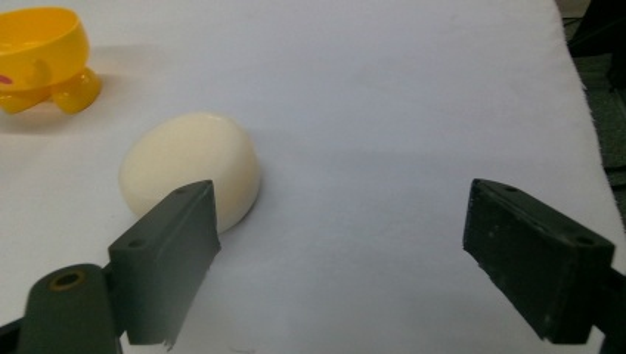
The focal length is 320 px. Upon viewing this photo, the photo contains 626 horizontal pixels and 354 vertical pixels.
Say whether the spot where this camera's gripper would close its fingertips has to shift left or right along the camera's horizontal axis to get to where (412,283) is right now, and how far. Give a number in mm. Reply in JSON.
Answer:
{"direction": "right", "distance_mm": 35}

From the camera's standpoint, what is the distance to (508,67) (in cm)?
21.3

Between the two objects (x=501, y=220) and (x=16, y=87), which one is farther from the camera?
(x=16, y=87)

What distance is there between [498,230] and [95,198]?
0.214 metres

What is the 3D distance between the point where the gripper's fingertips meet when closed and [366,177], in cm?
6.7

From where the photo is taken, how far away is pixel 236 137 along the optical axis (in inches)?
6.32

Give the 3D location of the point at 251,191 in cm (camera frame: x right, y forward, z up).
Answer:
(-3.0, 16.2, -0.7)

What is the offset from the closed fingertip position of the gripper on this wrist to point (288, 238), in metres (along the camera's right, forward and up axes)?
(-0.021, 0.048, -0.024)

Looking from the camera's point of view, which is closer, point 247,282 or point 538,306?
point 538,306

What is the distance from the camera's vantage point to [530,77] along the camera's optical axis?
0.671ft

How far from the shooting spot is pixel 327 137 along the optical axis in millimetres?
198

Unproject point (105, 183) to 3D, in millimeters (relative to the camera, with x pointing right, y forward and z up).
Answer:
(-131, 202, -4)

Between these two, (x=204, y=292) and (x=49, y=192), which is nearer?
(x=204, y=292)

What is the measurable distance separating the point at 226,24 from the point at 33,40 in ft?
0.523

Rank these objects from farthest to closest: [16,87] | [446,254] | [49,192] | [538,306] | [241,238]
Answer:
[16,87]
[49,192]
[241,238]
[446,254]
[538,306]

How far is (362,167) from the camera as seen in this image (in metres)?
0.181

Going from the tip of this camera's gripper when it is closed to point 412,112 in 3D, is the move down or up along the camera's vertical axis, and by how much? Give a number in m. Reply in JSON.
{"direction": "up", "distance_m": 0.046}

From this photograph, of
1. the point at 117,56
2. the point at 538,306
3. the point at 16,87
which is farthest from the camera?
the point at 117,56

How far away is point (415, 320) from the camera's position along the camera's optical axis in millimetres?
130

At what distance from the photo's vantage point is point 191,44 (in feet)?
0.967

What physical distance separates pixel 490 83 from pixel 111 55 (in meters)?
0.331

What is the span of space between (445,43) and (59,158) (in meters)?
0.291

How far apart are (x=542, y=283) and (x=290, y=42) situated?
0.837 feet

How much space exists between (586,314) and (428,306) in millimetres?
71

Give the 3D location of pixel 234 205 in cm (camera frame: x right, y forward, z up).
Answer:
(-3.7, 15.2, -1.4)

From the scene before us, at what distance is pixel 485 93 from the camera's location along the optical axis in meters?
0.201

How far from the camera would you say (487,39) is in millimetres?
235
